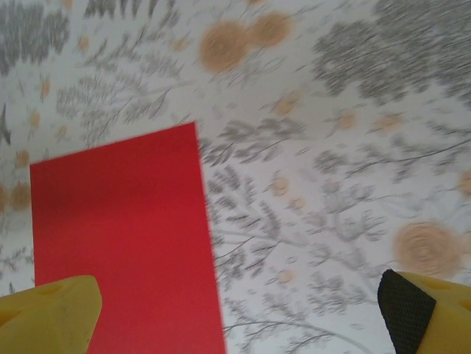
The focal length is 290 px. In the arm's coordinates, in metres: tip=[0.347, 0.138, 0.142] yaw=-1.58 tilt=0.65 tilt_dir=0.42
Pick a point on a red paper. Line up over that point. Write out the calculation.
Red paper: pixel (120, 212)
Spot straight below the gripper: (290, 247)
Offset right in the picture ≈ -0.151 m
Offset up in the picture ≈ 0.030 m
Picture right, in the arm's axes = (cos(yaw), sin(yaw)) = (cos(-1.58), sin(-1.58)) = (-0.009, -1.000)
Picture up, in the arm's axes = (-sin(yaw), cos(yaw)) = (1.000, -0.009)
Move = offset right × picture right + offset up × picture up = -0.151 × (-0.009, -1.000) + 0.030 × (1.000, -0.009) = (0.031, 0.151) m
New position = tip + move = (0.347, 0.138) + (0.031, 0.151) = (0.378, 0.289) m
Length of the move = √(0.031² + 0.151²) = 0.154 m
Lined up before the move (within 0.02 m)? 0.154 ≥ 0.02, so no
